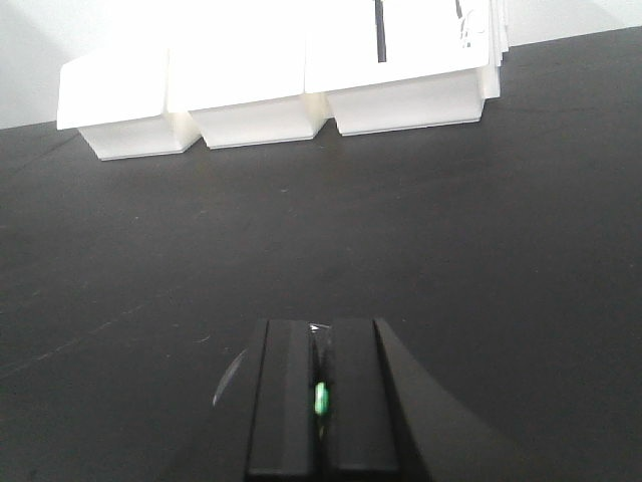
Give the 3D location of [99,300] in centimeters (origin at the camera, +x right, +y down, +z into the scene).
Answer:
(-15.3, 5.0, 34.1)

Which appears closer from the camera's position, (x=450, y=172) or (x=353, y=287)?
(x=353, y=287)

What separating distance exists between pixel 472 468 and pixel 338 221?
0.284 metres

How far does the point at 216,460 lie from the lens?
0.226ft

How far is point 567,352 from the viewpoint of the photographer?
0.209 m

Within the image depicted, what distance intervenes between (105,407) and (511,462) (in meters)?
0.241

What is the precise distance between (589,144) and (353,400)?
32.6 centimetres

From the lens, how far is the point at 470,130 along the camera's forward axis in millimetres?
405

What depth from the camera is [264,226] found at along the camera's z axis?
36.6 cm

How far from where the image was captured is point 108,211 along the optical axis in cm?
46.7

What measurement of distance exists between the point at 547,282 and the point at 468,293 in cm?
3.7

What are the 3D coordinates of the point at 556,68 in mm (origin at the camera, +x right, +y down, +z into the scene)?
(222, -151, 472)

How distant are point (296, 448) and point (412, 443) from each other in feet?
0.055

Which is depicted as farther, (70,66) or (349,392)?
(70,66)

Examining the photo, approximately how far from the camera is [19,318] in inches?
13.68

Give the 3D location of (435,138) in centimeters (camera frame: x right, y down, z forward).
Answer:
(9.4, -7.4, 40.9)

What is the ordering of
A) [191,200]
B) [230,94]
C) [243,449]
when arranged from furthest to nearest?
[230,94] > [191,200] > [243,449]

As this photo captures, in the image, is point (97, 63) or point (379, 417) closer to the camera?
point (379, 417)

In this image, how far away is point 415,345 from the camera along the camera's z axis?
23.4 cm

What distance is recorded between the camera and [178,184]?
0.477 metres

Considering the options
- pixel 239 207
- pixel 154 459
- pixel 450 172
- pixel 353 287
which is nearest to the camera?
pixel 154 459

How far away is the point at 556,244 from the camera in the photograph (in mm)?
268

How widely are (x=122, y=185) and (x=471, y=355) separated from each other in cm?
41.3
